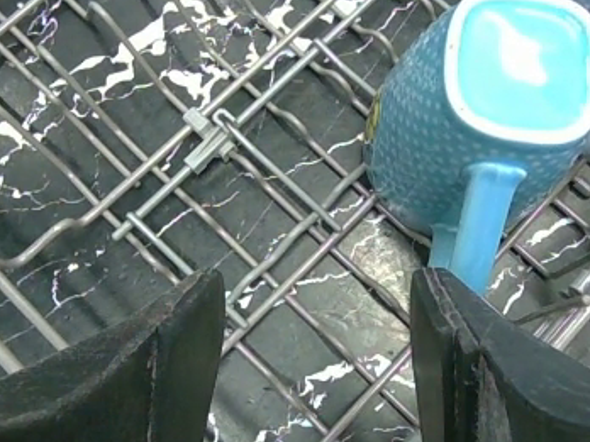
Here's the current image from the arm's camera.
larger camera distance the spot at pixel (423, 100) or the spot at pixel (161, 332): The spot at pixel (423, 100).
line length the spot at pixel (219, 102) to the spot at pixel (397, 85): 4 in.
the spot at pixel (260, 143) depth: 12 in.
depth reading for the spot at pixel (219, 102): 12 in.
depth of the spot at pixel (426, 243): 11 in.
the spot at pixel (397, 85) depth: 9 in.
